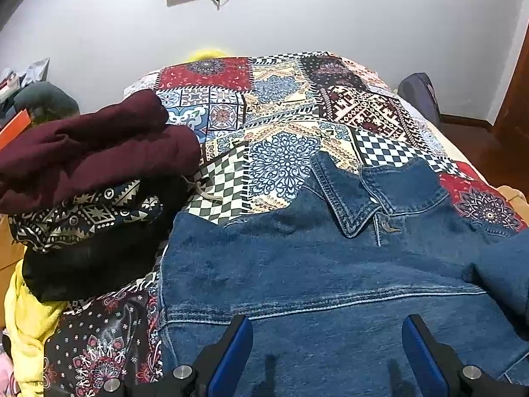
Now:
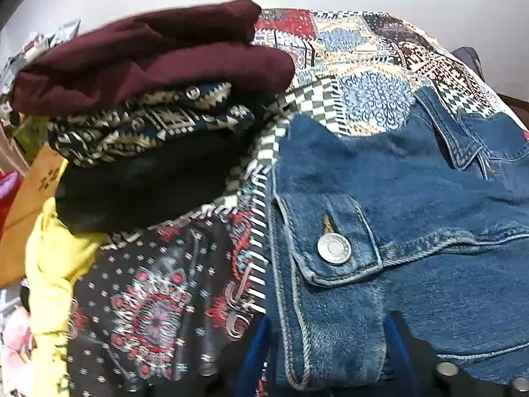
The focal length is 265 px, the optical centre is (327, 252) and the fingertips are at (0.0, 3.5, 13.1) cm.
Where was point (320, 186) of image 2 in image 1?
[194, 278]
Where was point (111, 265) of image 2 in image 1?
[70, 331]
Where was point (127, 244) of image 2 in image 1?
[82, 311]
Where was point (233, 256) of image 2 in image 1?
[148, 334]
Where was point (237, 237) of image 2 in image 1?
[151, 318]
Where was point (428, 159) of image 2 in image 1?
[316, 231]
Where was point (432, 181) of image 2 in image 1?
[306, 261]
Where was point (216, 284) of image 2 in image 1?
[142, 353]
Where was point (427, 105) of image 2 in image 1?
[319, 174]
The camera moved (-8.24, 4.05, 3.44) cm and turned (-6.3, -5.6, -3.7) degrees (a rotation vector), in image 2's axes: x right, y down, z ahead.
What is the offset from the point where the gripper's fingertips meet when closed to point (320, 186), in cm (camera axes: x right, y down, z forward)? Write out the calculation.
Match in image 1: (194, 278)
Lens distortion: too large to triangulate
Estimated depth ≈ 16.1 cm
Right of the camera = (x - centre x) · depth / focal length = (320 - 327) · 16.1 / 265 = -0.4 cm
Down from the camera = (y - centre y) · depth / focal length = (186 - 252) · 16.1 / 265 = -4.0 cm
Offset = (right, down, depth) - fingertips = (-0.4, -4.0, 16.1) - (0.0, 3.5, 13.1) = (-0.4, -7.5, 3.0) cm
Between the fingers? no
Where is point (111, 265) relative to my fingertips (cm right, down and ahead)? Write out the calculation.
Match in image 1: (70, 331)
Lens distortion: too large to triangulate
Estimated depth ≈ 19.8 cm
Right of the camera ≈ -21.5 cm
Down from the camera ≈ 1.3 cm
Offset = (right, down, depth) - fingertips = (-21.5, 1.3, 19.8) - (0.0, 3.5, 13.1) = (-21.5, -2.2, 6.7) cm
Between the fingers? no
